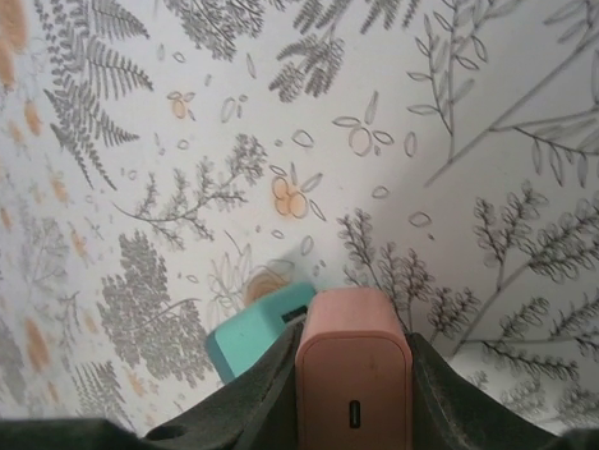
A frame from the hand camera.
Query: How far left or right should I steer the arm to line up with the teal plug seen at 253,338? Report lengths in centimeters. Number only. Positive means right.
Result: -4
Query: Give me the range from the camera to the pink plug seen at 353,413. Report lengths in centimeters. Number only.
Result: 12
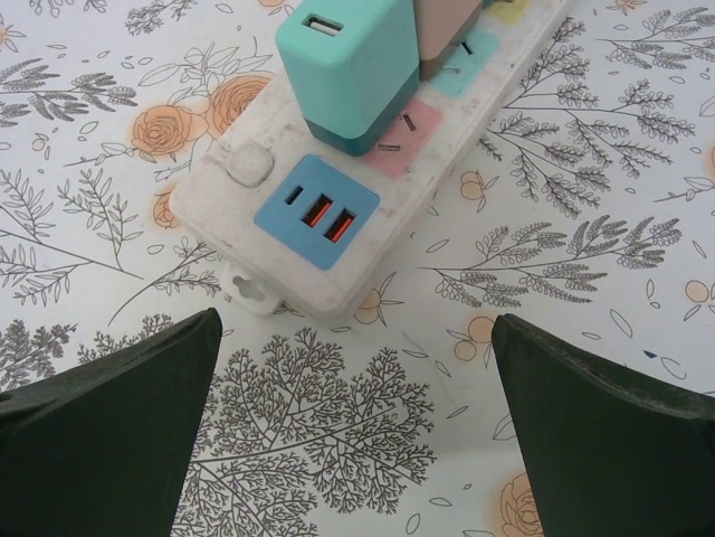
Query: How far left or right should I steer the arm to line up with the beige plug seen at 447,34? Report lengths in centimeters. Number only. Positive means right.
Result: +3
Query: Give me the range from the camera to the beige plug seen at 447,34. Report lengths in centimeters. Number only.
Result: 15
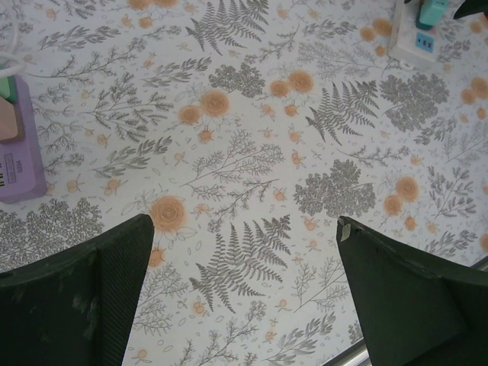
Query: How far left or right should I steer the arm to line up with the purple strip seen at 19,146? Report lengths in centimeters. Number only. Count right as positive.
Result: -26
Query: Give me the range from the camera to the purple strip seen at 19,146. Report lengths in centimeters. Number only.
Result: 34
